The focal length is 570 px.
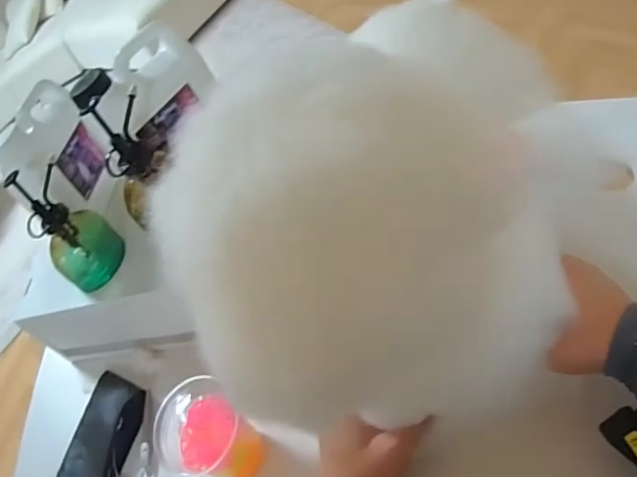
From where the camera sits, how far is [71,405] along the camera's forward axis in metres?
0.694

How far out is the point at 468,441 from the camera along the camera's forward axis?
40.3cm

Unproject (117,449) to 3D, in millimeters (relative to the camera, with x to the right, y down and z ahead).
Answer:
(-248, 228, 612)

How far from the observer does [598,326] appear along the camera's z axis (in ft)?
1.267

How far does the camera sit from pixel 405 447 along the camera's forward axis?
41.9cm

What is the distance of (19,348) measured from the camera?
6.458ft

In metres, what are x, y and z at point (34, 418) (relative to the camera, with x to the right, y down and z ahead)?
(-0.423, 0.225, 0.720)

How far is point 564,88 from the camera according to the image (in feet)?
6.796

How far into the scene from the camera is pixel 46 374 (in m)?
0.772

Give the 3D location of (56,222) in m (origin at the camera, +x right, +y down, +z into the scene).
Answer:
(-0.288, -0.029, 0.576)

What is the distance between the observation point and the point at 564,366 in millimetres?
393

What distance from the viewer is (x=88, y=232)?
0.608 m

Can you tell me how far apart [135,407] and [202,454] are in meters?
0.164

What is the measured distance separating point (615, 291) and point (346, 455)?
24.9 cm
